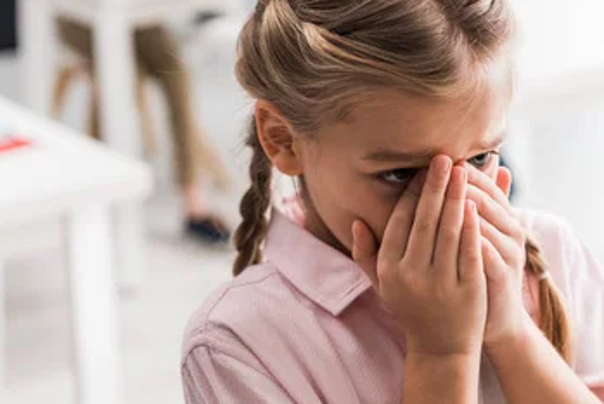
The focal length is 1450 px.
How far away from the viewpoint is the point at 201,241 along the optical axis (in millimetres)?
3509

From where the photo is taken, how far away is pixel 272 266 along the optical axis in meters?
0.99

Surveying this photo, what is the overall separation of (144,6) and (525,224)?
2.20 meters

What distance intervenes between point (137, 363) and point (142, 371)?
1.7 inches

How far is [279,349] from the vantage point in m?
0.94

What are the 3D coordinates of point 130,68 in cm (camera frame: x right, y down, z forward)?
(-37, -29, 314)

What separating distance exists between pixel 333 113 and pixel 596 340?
278 millimetres

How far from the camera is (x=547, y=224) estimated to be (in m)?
1.06

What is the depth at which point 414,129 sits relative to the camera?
2.92 feet

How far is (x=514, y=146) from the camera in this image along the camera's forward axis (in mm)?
3239

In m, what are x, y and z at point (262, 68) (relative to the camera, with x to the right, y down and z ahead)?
(-0.03, -0.09, 0.95)

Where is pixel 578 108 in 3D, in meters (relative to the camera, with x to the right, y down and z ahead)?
(0.46, -0.16, 2.44)

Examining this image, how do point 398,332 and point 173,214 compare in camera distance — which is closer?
point 398,332

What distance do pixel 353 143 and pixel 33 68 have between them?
2.60 metres

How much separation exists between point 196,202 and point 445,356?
2695 millimetres

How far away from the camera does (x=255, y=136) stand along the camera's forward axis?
41.4 inches

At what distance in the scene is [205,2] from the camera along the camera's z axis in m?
3.24

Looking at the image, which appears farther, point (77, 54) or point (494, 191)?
point (77, 54)

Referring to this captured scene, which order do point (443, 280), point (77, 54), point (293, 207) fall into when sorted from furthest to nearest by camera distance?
point (77, 54) > point (293, 207) > point (443, 280)

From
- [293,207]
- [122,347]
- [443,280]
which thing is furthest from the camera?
[122,347]

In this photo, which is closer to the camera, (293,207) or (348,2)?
(348,2)

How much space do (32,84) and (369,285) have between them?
2.56m

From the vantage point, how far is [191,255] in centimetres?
343
